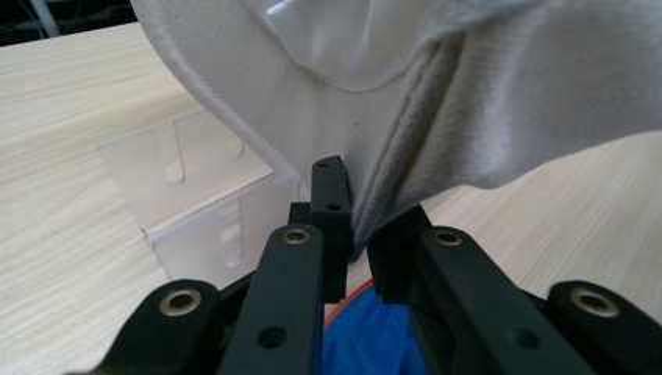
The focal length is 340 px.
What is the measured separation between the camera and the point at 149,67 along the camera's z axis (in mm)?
323

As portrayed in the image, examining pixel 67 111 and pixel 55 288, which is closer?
pixel 55 288

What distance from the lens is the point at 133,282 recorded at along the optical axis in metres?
0.181

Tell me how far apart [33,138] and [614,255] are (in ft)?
1.370

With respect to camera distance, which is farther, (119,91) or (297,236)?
(119,91)

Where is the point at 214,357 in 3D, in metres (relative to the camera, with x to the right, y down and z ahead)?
(-0.020, 0.029, 0.057)

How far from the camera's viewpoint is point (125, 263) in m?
0.187

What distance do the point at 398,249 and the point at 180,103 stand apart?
0.268 metres

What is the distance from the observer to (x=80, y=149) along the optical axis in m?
0.242

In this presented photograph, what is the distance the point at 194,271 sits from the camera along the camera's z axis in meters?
0.186

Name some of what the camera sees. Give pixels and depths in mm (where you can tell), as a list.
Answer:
- cap [437, 100]: 66 mm
- clear acrylic slotted stand [195, 194]

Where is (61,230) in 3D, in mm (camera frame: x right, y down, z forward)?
(-158, 26, 197)

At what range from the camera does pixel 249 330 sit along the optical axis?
5.1 cm

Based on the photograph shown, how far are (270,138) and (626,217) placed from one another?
0.897ft

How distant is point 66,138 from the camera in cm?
24.8

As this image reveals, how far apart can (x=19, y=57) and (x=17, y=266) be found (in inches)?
9.53

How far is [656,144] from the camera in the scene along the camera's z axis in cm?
32.7
